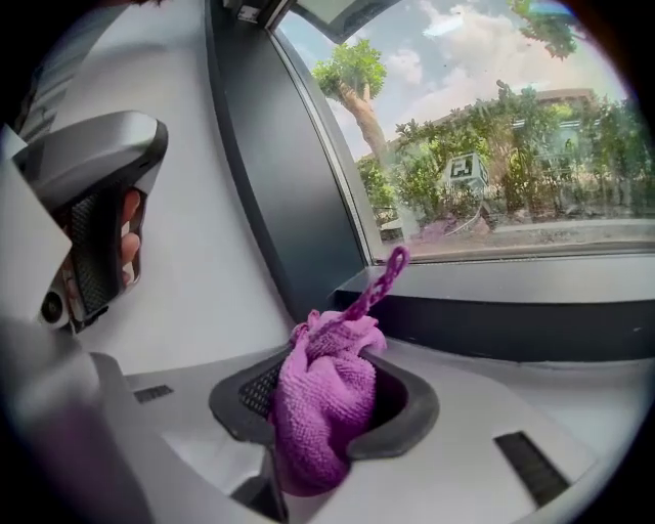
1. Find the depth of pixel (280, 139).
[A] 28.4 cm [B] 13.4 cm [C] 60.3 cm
B
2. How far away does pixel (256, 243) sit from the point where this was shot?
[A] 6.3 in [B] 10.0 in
A
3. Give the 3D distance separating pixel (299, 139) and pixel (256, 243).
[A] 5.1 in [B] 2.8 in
A
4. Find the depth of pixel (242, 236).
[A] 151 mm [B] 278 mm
A
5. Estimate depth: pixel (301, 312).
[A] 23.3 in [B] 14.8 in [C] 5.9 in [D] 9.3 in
C
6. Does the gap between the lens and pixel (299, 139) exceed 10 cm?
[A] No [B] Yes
B
